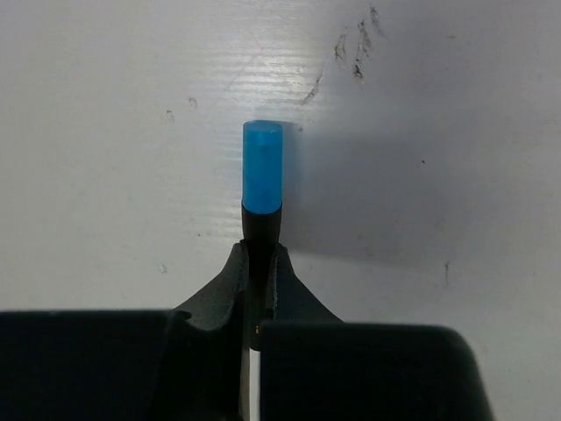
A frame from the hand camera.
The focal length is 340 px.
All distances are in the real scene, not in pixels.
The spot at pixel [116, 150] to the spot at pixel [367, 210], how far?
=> Approximately 12.2 cm
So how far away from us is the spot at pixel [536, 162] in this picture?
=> Approximately 13.6 cm
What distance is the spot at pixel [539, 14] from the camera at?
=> Approximately 11.9 cm
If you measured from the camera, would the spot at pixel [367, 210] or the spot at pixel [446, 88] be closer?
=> The spot at pixel [446, 88]
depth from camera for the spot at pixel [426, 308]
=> Approximately 16.7 cm
